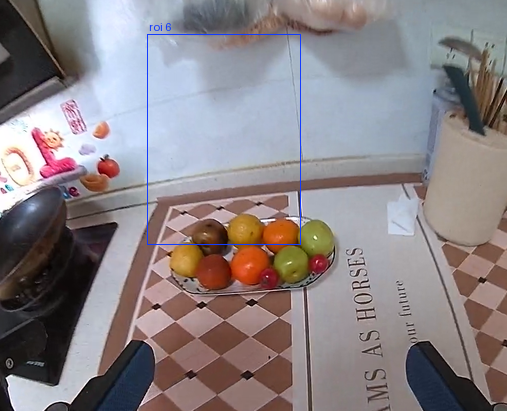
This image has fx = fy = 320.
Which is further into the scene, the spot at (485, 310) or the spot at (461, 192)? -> the spot at (461, 192)
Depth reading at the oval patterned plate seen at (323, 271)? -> 18.1 inches
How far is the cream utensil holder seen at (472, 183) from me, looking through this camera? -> 16.2 inches
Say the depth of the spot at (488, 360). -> 12.4 inches
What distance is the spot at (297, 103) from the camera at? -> 23.4 inches
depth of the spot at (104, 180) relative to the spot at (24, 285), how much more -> 10.3 inches
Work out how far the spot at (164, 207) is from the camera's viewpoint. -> 28.4 inches
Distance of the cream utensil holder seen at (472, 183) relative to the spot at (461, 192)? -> 1.1 inches
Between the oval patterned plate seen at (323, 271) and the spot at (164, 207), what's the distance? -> 16.4 inches
